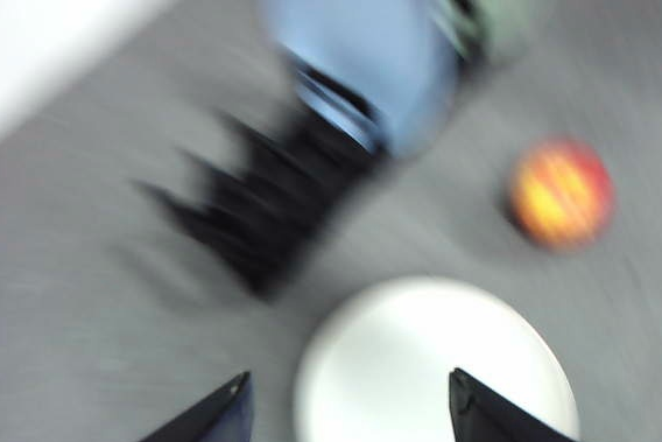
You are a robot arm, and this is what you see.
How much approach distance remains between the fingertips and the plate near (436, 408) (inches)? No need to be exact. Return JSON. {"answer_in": 10}
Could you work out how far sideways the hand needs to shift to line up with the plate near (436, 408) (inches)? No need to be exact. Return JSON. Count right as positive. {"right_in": 3}
